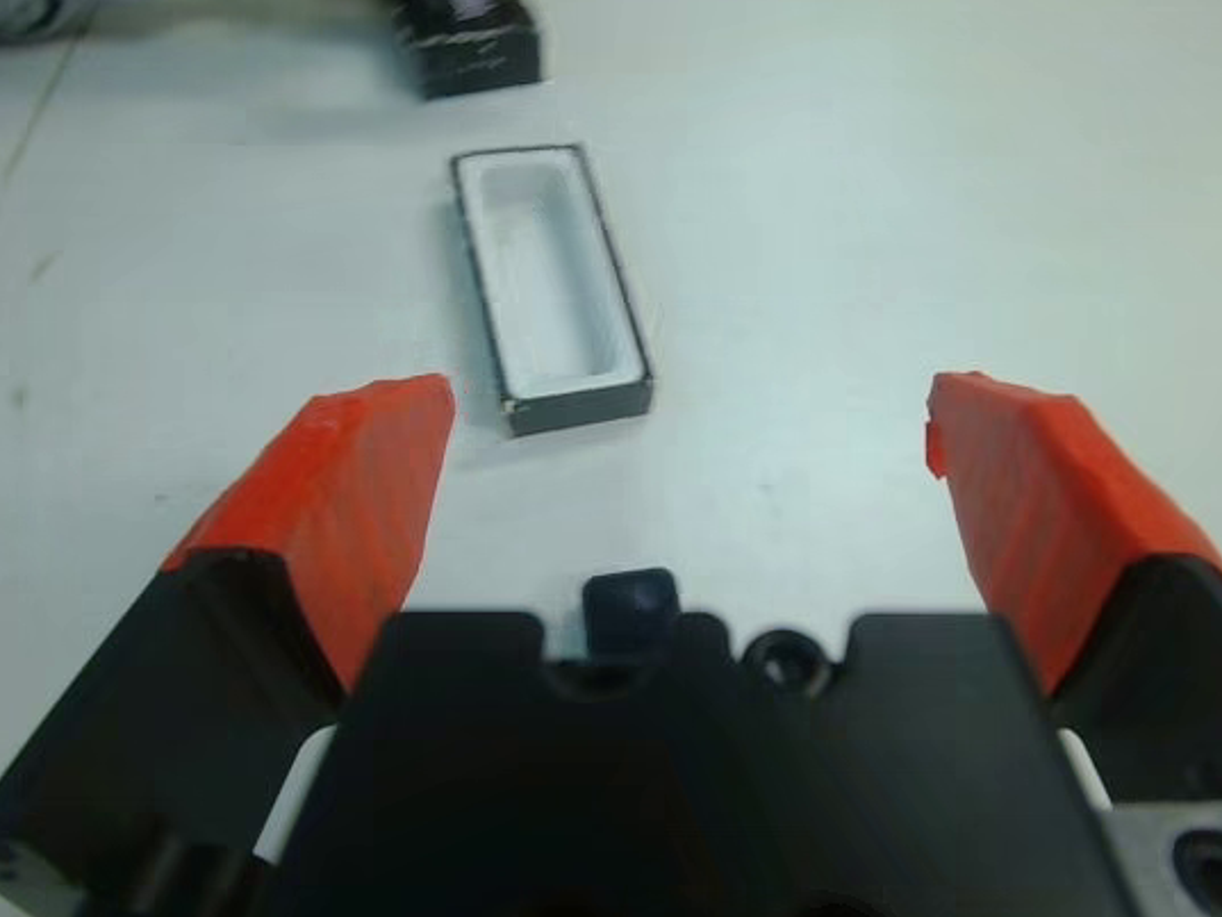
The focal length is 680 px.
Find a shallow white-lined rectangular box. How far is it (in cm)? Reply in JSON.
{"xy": [547, 312], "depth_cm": 23.8}
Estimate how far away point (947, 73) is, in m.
0.35
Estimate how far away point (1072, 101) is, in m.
0.35
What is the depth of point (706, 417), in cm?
23.7
